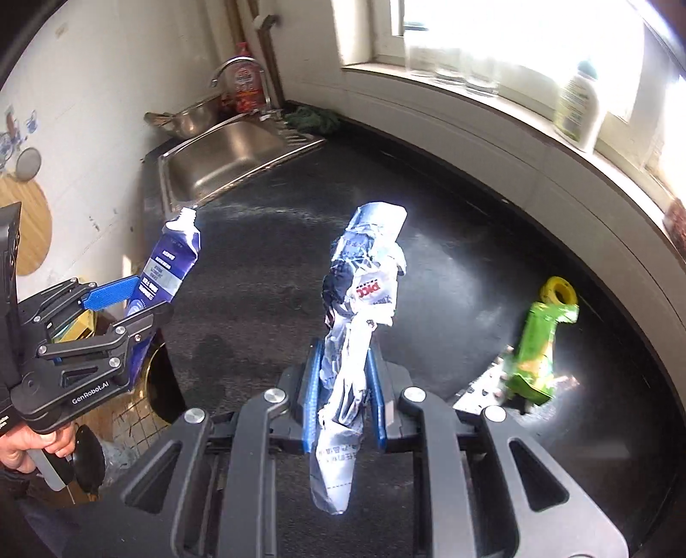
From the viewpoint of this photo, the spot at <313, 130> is 562 millimetres away.
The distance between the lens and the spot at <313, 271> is 346 millimetres.
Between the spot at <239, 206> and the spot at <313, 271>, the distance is 220 millimetres.
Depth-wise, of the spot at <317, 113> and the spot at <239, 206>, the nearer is the spot at <239, 206>.
